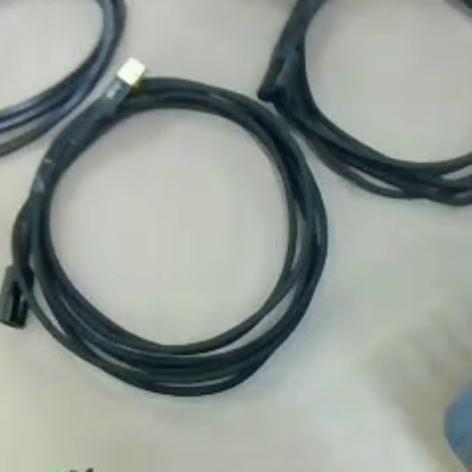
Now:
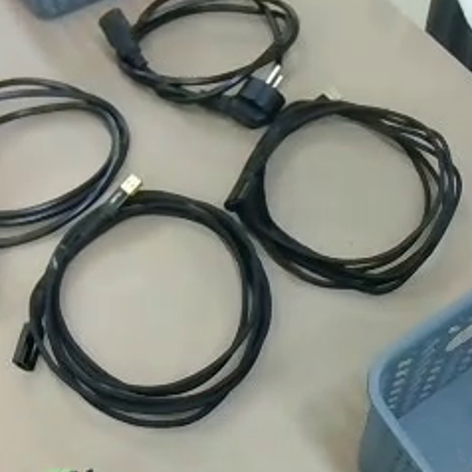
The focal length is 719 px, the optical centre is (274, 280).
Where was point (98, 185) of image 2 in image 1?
[89, 74]
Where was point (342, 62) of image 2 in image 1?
out of view
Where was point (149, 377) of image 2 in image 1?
[171, 333]
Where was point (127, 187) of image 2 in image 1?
[128, 75]
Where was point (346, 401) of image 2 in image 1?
[426, 347]
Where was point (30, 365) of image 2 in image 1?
[19, 322]
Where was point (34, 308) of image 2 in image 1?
[18, 246]
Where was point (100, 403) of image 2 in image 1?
[110, 367]
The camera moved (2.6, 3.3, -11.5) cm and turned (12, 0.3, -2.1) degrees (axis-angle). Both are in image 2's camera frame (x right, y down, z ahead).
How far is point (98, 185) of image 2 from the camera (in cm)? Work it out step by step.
In image 1: (89, 74)
Lens distortion: too large to triangulate
Depth by eye ≈ 53.3 cm
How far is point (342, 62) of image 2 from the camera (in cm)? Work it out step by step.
In image 1: out of view, so can't triangulate
Depth by eye ≈ 61.5 cm
